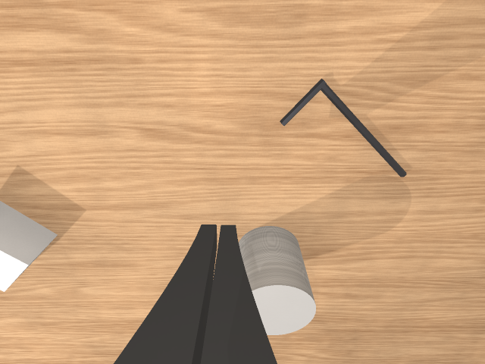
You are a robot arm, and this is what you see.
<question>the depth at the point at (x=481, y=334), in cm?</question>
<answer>Somewhere near 24.6 centimeters.</answer>
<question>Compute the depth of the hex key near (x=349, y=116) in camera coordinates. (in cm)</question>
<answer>Somewhere near 13.8 centimeters.</answer>
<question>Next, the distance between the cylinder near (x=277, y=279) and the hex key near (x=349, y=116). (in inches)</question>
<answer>About 3.9 inches apart.</answer>
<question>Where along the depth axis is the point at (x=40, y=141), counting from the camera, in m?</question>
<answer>The point at (x=40, y=141) sits about 0.149 meters away.</answer>
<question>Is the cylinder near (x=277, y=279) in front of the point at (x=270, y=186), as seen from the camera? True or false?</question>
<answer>True</answer>
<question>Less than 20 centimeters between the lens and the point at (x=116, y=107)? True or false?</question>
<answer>True</answer>
